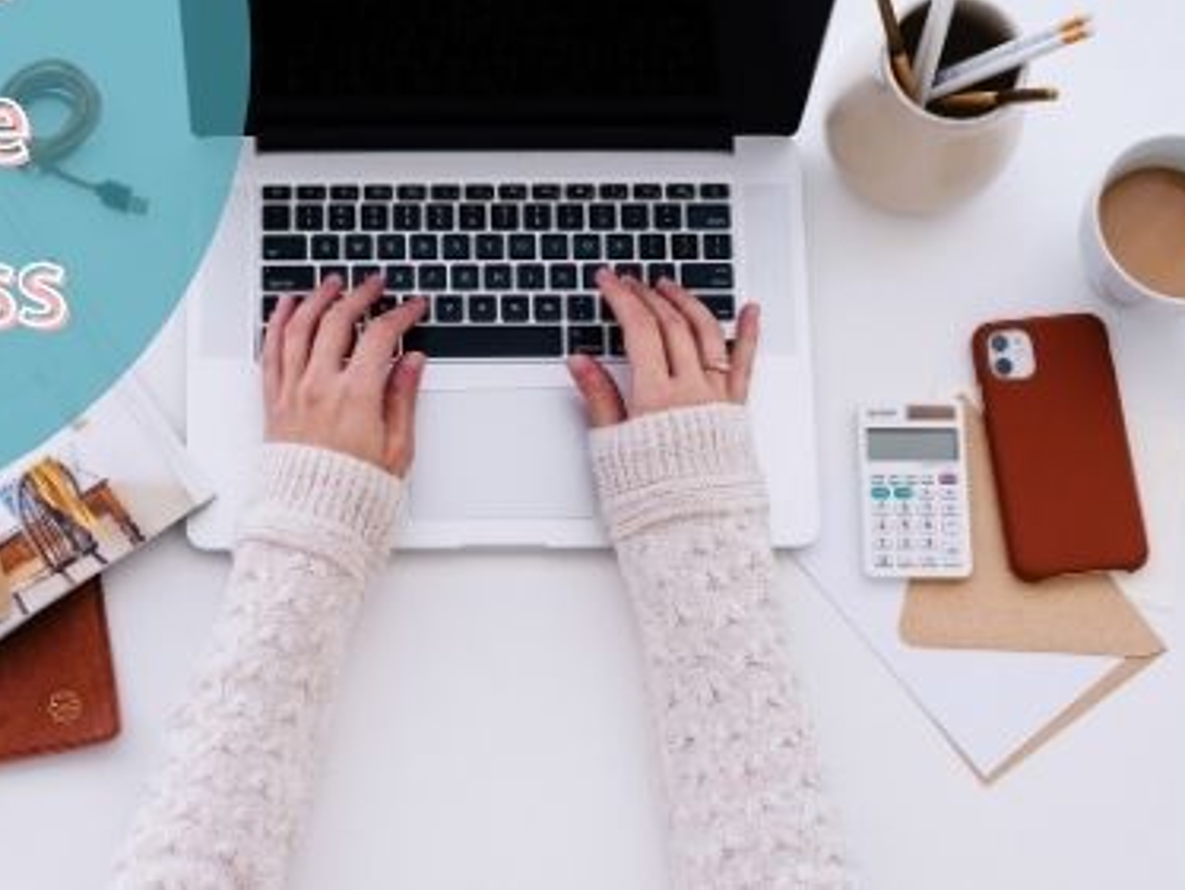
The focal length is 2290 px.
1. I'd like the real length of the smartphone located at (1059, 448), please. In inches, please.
5.8 inches
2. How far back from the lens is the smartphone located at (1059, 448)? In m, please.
1.308 metres
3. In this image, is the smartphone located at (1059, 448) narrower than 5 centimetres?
No
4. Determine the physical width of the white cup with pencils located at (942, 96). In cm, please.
9.3 centimetres
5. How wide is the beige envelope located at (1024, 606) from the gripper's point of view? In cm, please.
13.0 centimetres
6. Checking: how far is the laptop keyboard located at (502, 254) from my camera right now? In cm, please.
132.3 centimetres
